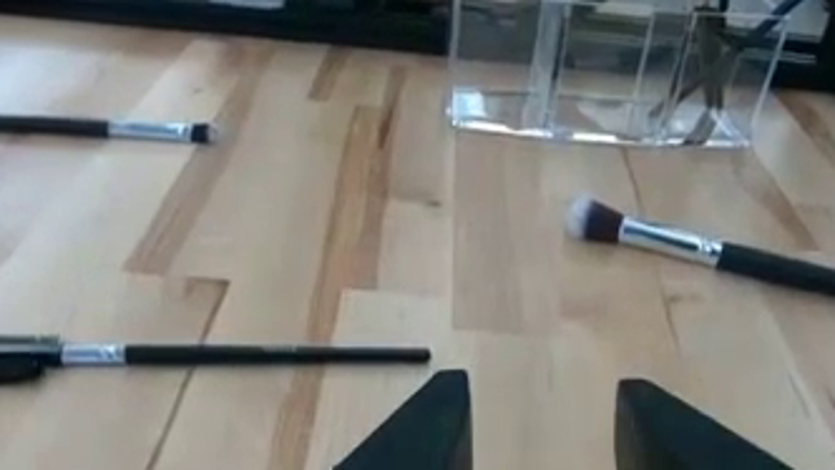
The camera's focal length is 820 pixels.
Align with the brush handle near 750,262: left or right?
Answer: right
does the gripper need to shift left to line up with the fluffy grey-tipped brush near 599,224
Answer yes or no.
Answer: no
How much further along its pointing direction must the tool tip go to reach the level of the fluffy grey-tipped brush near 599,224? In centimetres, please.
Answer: approximately 26.8 centimetres
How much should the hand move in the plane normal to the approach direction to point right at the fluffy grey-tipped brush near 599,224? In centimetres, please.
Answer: right: 4.5 centimetres and down: 5.5 centimetres
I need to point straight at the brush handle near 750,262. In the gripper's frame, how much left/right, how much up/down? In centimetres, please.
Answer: right: 11.2 centimetres and down: 6.8 centimetres
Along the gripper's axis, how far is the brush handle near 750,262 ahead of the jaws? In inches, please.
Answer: approximately 9.9 inches
